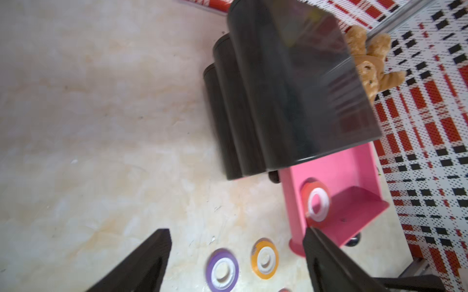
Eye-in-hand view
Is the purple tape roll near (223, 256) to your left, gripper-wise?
yep
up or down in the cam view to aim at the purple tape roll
down
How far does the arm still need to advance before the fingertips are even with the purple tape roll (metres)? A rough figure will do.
0.10
